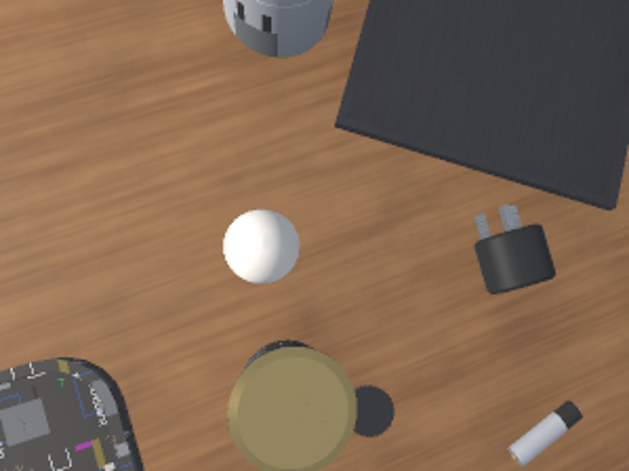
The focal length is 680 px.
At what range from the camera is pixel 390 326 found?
1.392 ft

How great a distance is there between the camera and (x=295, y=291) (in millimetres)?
424

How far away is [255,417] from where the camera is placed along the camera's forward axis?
28.3 cm

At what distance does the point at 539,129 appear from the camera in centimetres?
44.4

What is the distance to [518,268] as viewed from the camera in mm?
390

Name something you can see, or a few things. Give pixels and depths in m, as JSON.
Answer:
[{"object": "cap", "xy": [373, 411], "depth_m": 0.404}, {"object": "charger", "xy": [512, 253], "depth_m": 0.391}, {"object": "can", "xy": [291, 408], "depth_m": 0.284}, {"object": "battery", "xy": [545, 434], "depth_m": 0.407}, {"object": "ball", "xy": [261, 247], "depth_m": 0.383}]
